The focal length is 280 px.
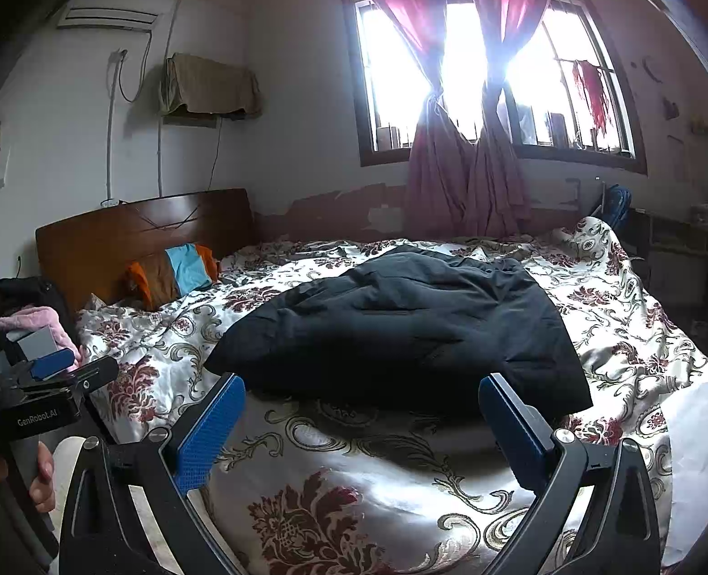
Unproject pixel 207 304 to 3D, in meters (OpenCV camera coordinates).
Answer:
(-0.364, 0.040, 0.628)

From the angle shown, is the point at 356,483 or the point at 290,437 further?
the point at 290,437

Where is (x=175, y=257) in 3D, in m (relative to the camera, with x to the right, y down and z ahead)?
(-0.868, -0.153, 1.152)

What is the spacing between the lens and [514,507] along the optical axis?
15.3 centimetres

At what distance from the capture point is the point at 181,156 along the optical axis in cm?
132.6

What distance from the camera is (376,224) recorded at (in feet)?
5.20

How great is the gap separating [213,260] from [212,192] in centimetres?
53.5

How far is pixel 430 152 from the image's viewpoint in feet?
4.21

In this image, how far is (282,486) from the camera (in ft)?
0.77

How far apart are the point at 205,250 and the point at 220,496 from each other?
131.9 centimetres

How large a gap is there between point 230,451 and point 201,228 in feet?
4.84

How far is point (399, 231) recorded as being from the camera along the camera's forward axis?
1.54 metres

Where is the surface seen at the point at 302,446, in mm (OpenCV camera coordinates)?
(-54, 165, 254)

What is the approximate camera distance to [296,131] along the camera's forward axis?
1.60 meters

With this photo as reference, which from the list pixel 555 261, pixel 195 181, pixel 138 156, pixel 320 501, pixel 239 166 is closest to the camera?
pixel 320 501

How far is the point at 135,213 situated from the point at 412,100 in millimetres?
1613

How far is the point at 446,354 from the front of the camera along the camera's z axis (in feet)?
0.90

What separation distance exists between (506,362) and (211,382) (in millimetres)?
460

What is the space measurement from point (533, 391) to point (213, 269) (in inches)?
54.54

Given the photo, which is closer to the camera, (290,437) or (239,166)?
(290,437)

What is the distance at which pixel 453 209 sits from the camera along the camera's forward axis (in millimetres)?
1334

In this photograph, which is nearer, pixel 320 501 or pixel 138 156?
pixel 320 501

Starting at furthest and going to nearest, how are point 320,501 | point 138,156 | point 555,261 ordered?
point 138,156, point 555,261, point 320,501
